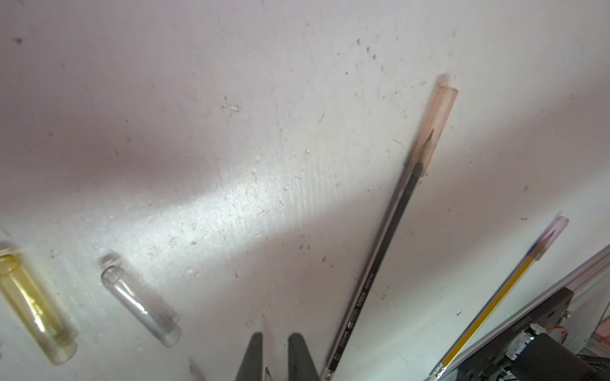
<question>quick check: the spot at pixel (237, 253) or the spot at pixel (3, 107) closer to cam?</question>
<answer>When the spot at pixel (237, 253) and the spot at pixel (3, 107) are compared by distance to the camera, the closer is the spot at pixel (3, 107).</answer>
<question>What's the length of the vector from the spot at pixel (237, 253) to the spot at pixel (354, 281)?</question>
<answer>Measured point to point, the spot at pixel (237, 253) and the spot at pixel (354, 281) are 8.9 cm apart.</answer>
<question>I'm trying to tell which is farther from the camera, the spot at pixel (286, 221) or the spot at pixel (286, 8).</question>
<answer>Between the spot at pixel (286, 221) and the spot at pixel (286, 8), the object deeper in the scene is the spot at pixel (286, 221).</answer>
<question>Estimate how far from the lens the spot at pixel (354, 281) is.</question>
<answer>The distance from the camera to the spot at pixel (354, 281) is 19.6 cm.</answer>
<question>camera to the spot at pixel (600, 380) distance pls</question>
<answer>The depth of the spot at pixel (600, 380) is 32.8 cm.</answer>
<question>How far does the spot at pixel (600, 380) sit from the spot at pixel (3, 107)?</question>
<answer>A straight line from the spot at pixel (3, 107) to the spot at pixel (600, 380) would be 50.2 cm long.</answer>
<question>How much distance separates the camera from the spot at pixel (366, 330)?</question>
<answer>The camera is separated from the spot at pixel (366, 330) by 22.7 cm.</answer>
<question>What distance separates the spot at pixel (366, 330) from the spot at pixel (286, 8)?</question>
<answer>Taking depth into account, the spot at pixel (366, 330) and the spot at pixel (286, 8) are 20.9 cm apart.</answer>
